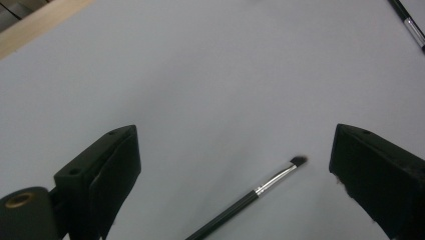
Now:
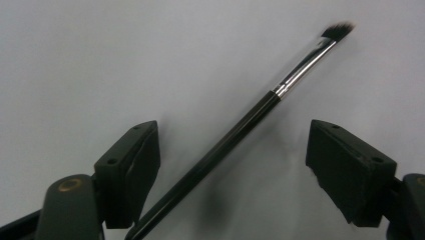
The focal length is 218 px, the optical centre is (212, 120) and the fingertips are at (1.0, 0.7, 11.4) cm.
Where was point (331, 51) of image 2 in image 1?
[294, 171]
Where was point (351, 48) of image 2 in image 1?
[311, 171]
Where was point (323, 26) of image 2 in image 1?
[291, 155]
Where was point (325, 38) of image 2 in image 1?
[290, 163]
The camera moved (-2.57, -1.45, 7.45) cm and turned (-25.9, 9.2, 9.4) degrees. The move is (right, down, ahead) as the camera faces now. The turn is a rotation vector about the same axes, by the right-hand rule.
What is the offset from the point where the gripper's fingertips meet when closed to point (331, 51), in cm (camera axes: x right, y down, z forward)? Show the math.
Match in image 1: (294, 171)
Lens distortion: small
With the camera's turn undone = (294, 171) rotated by (25.9, -9.2, -9.4) degrees = (255, 60)
Shift in x = 255 - 331 = -76 px
Pixels from centre = 255 - 212 = 43 px
Depth = (focal length * move right - pixels from centre * move ahead) / shift = (218 * (-2.57) - 43 * 7.45) / (-76) = (-560.26 - 320.35) / (-76) = -880.61 / (-76) = 11.6 cm
Right of the camera = (x - centre x) * depth / focal length = (331 - 212) * 11.6 / 218 = 6.3 cm
Down from the camera = (y - centre y) * depth / focal length = (51 - 120) * 11.6 / 218 = -3.7 cm
Offset = (right, down, depth) - fingertips = (6.3, -3.7, 11.6) - (1.0, 0.7, 11.4) = (5.3, -4.4, 0.2) cm
Between the fingers? no
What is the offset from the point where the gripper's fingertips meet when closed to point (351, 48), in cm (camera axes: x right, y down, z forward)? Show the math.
Match in image 1: (311, 171)
Lens distortion: small
With the camera's turn undone = (311, 171) rotated by (25.9, -9.2, -9.4) degrees = (271, 57)
Shift in x = 271 - 351 = -80 px
Pixels from centre = 271 - 212 = 59 px
Depth = (focal length * move right - pixels from centre * move ahead) / shift = (218 * (-2.57) - 59 * 7.45) / (-80) = (-560.26 - 439.55) / (-80) = -999.81 / (-80) = 12.5 cm
Right of the camera = (x - centre x) * depth / focal length = (351 - 212) * 12.5 / 218 = 8.0 cm
Down from the camera = (y - centre y) * depth / focal length = (48 - 120) * 12.5 / 218 = -4.1 cm
Offset = (right, down, depth) - fingertips = (8.0, -4.1, 12.5) - (1.0, 0.7, 11.4) = (7.0, -4.8, 1.1) cm
Between the fingers? no
